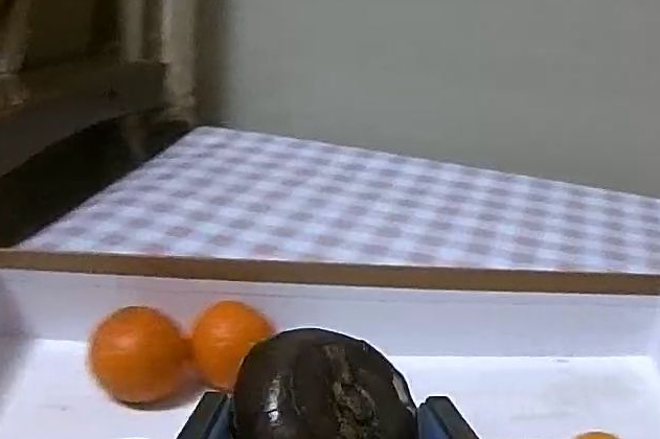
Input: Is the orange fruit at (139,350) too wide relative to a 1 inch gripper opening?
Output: Yes.
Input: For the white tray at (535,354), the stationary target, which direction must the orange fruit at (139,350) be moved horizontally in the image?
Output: Right.
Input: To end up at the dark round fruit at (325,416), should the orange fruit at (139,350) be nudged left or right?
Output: Right.
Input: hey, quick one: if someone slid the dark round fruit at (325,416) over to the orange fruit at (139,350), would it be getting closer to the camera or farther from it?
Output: Farther.
